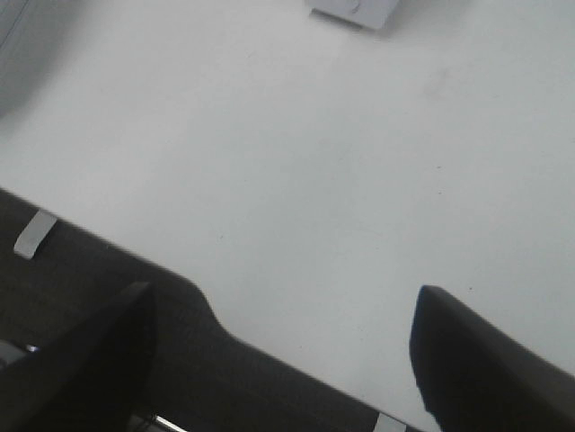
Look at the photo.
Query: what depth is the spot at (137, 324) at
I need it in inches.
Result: Roughly 4.0 in
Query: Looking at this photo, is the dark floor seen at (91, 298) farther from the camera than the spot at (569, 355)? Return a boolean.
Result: True
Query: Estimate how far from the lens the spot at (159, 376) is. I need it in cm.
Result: Roughly 118.3 cm
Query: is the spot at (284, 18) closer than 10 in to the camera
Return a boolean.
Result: False
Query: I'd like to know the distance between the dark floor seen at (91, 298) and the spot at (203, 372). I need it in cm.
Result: Roughly 38.5 cm
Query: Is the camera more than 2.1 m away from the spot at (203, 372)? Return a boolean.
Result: False
